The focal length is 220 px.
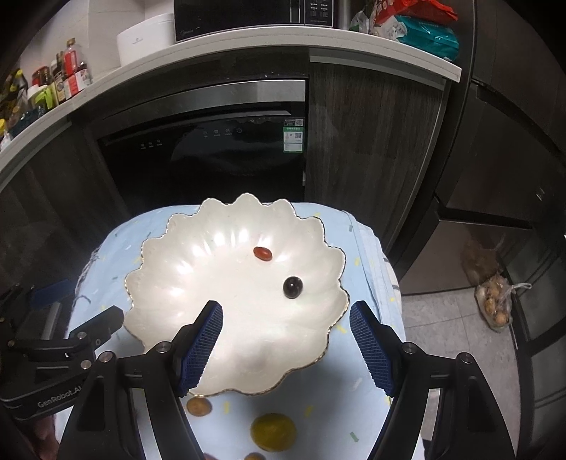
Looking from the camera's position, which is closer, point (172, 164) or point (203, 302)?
point (203, 302)

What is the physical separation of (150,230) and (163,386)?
41.1 cm

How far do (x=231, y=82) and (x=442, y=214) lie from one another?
583 millimetres

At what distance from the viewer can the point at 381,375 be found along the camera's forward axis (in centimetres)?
7.0

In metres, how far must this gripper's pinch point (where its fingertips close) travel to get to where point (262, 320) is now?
0.15

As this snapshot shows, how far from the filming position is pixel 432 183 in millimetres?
474

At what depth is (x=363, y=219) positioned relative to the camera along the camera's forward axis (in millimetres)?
633

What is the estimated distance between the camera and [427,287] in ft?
2.40

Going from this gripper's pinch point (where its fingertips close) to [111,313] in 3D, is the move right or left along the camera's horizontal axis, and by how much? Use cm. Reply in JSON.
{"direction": "left", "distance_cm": 12.6}

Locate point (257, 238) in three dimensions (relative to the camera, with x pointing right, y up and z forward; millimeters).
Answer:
(-46, 7, 340)

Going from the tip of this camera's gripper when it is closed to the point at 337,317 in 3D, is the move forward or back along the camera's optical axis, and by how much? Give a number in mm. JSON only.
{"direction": "forward", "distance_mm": 81}

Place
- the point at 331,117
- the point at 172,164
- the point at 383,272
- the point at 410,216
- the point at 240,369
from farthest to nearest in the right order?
the point at 410,216 > the point at 172,164 > the point at 331,117 > the point at 383,272 > the point at 240,369

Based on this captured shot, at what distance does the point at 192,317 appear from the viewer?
0.872ft

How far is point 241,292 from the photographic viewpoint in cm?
29.3

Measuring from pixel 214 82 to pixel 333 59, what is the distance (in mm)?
240

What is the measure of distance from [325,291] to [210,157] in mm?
419

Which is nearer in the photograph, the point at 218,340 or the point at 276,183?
the point at 218,340

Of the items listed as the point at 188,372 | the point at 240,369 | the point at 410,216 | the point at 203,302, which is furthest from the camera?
the point at 410,216

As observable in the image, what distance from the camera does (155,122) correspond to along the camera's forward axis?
396mm

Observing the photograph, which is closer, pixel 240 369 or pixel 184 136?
pixel 240 369

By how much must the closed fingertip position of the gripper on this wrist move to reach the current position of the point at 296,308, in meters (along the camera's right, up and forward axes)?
(0.011, -0.048, 0.144)

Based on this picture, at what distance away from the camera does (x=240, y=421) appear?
0.604 feet

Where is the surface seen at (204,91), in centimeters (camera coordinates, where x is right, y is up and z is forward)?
(-16.8, 31.3, 35.0)

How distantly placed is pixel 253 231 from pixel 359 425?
0.31m

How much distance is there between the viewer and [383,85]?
332mm

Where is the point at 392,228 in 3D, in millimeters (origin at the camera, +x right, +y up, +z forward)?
(342, 48, 652)

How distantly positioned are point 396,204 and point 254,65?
519 millimetres
